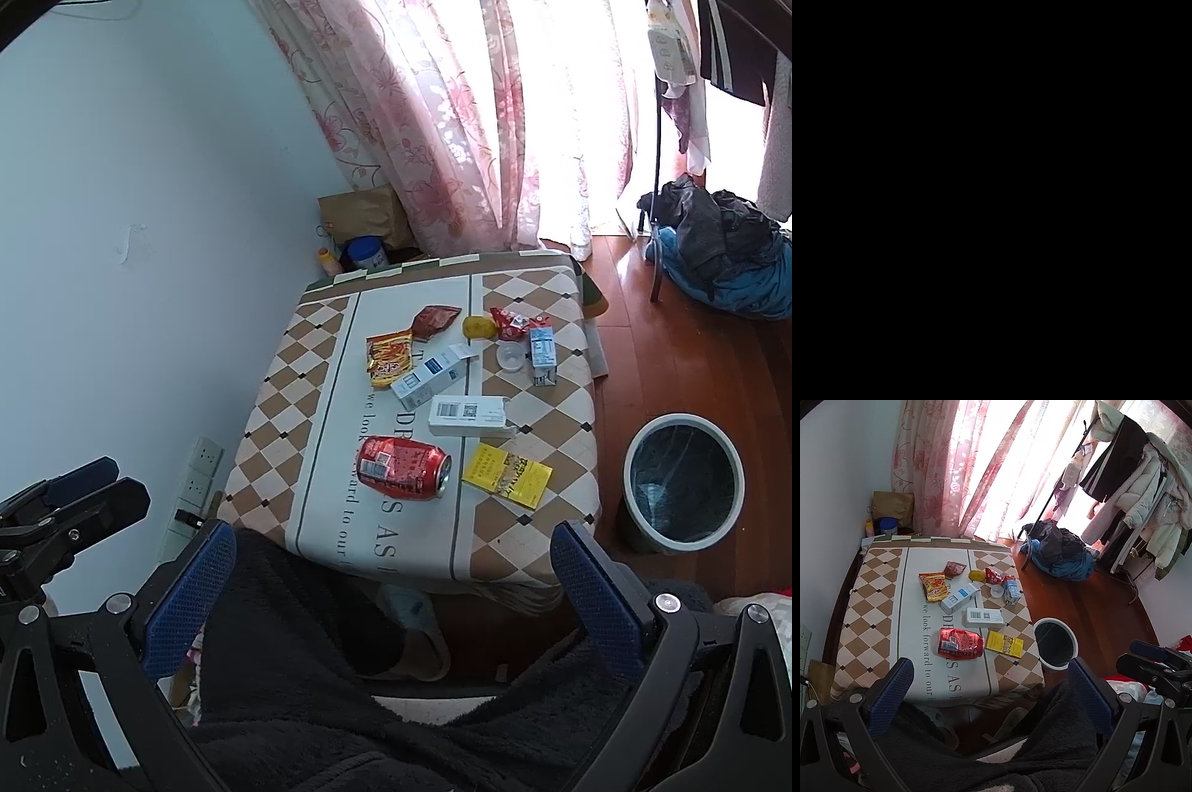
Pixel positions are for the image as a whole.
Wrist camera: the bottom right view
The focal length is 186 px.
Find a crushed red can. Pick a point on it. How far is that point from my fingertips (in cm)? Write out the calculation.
Where the fingertips would meet: at (989, 653), depth ≈ 13.1 cm
Crushed red can: at (960, 643), depth ≈ 42.0 cm
Ahead = object depth - fingertip depth = 42.0 - 13.1 = 28.9 cm
Right of the fingertips ≈ -6.9 cm
Down from the fingertips ≈ 5.6 cm
Total distance = √(ahead² + right² + down²) = √(28.9² + (-6.9)² + 5.6²) = 30.2 cm
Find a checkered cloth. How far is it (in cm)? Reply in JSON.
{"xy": [868, 592], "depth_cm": 47.2}
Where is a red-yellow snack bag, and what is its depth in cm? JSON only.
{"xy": [933, 586], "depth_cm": 53.1}
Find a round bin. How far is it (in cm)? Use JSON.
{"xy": [1055, 643], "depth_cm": 90.1}
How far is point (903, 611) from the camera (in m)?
0.48
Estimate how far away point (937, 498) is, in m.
0.97
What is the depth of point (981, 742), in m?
0.67
